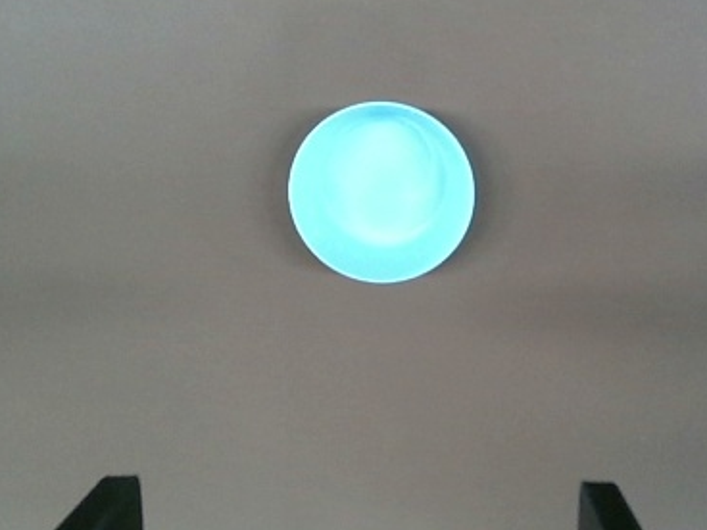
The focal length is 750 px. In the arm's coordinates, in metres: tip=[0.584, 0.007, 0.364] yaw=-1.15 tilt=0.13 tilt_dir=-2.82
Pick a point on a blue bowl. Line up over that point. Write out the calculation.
Blue bowl: pixel (383, 192)
Spot straight below the gripper: (401, 185)
Gap right in the picture ~ -0.013 m
Gap up in the picture ~ -0.005 m
Picture right, in the arm's axes = (cos(yaw), sin(yaw)) = (cos(-1.15), sin(-1.15)) = (0.408, -0.913)
Picture up, in the arm's axes = (-sin(yaw), cos(yaw)) = (0.913, 0.408)
Move = gap right * picture right + gap up * picture up = -0.013 * (0.408, -0.913) + (-0.005) * (0.913, 0.408) = (-0.010, 0.010) m
Target = tip + move = (0.584, 0.007) + (-0.010, 0.010) = (0.574, 0.017) m
Distance to move = sqrt((-0.010)**2 + 0.010**2) = 0.014 m
Lined up before the move (within 0.02 m)? 0.014 < 0.02, so yes
